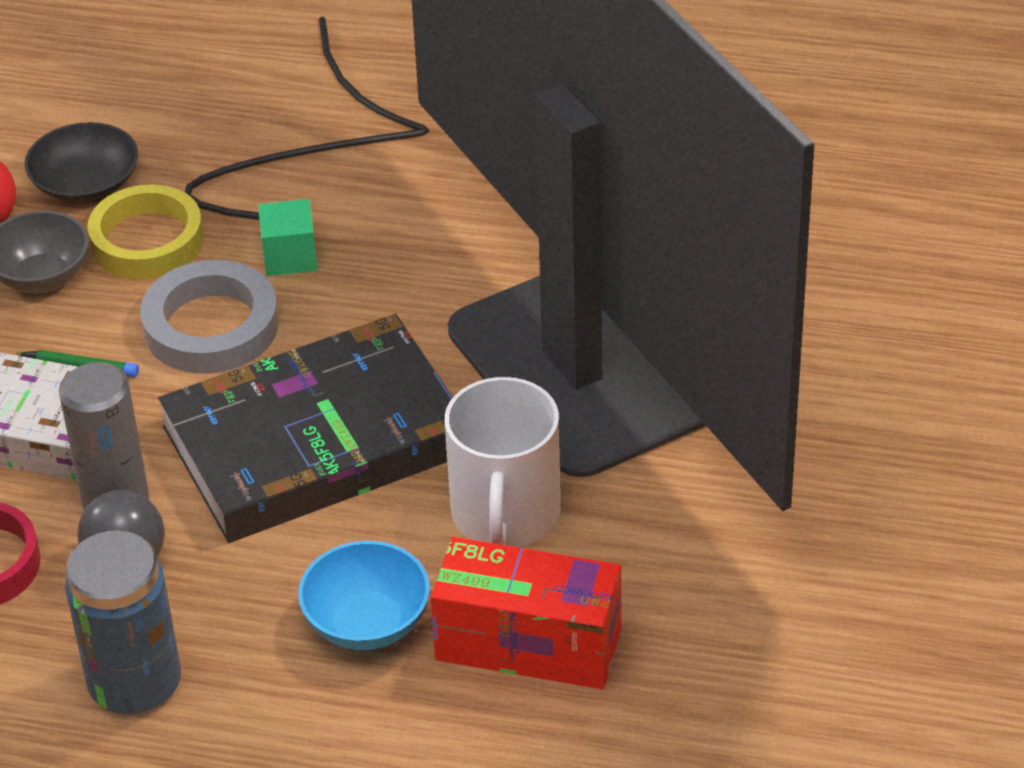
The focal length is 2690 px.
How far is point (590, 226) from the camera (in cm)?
207.7
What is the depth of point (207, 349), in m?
2.219
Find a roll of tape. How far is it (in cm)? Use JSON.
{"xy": [211, 347], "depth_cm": 222.1}
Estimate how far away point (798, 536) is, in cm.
208.6
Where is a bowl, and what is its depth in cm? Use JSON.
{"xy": [41, 251], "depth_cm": 234.0}
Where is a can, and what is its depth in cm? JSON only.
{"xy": [102, 431], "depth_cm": 203.8}
